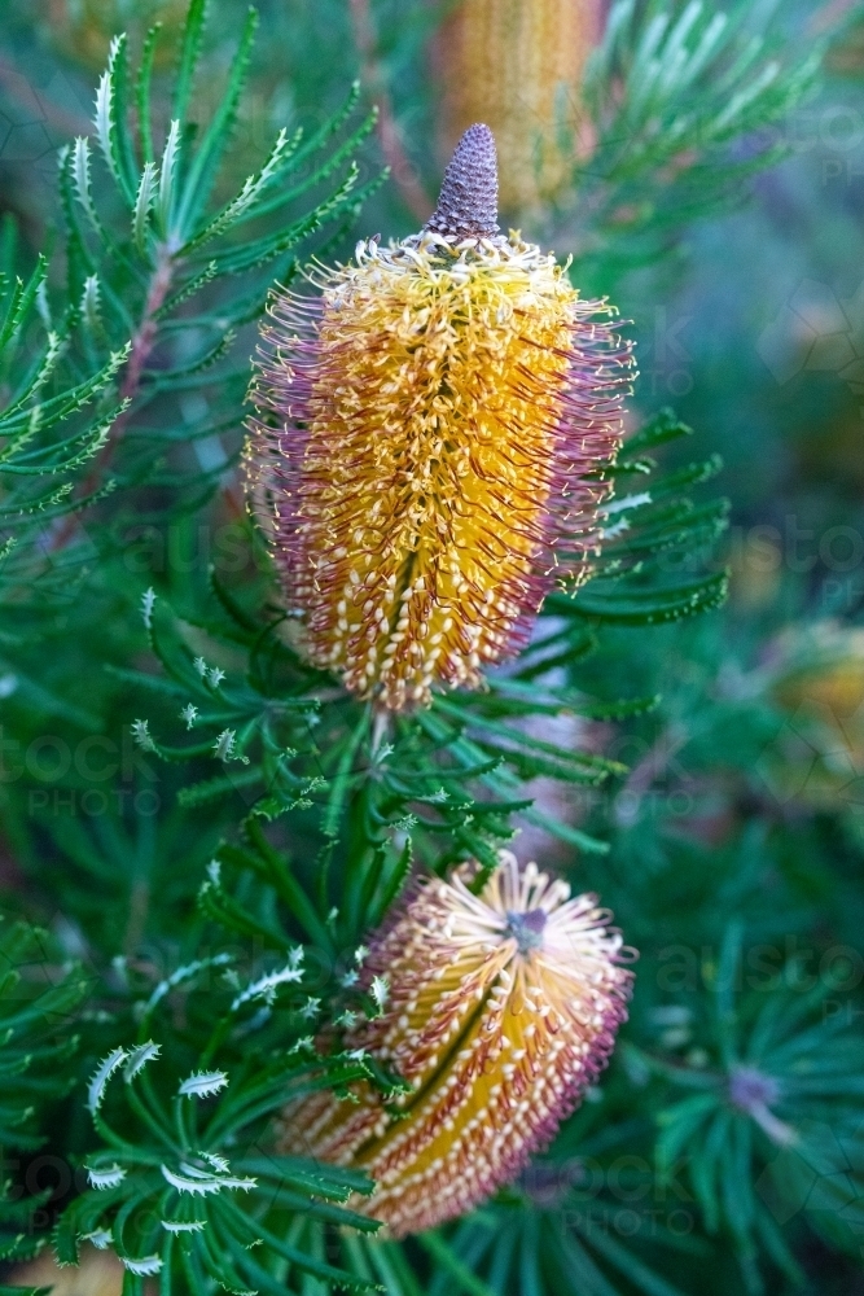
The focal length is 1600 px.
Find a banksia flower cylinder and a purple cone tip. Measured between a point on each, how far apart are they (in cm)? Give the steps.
Banksia flower cylinder: at (434, 442), depth ≈ 30.0 cm
Purple cone tip: at (469, 189), depth ≈ 30.0 cm
Offset across the image ≈ 4.8 cm
Depth offset = 30.0 - 30.0 = 0.0 cm
Total distance = √(offset across the image² + depth offset²) = √(4.8² + 0.0²) = 4.8 cm
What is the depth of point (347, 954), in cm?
34.3
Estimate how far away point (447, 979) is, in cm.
32.2
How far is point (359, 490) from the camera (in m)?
0.309
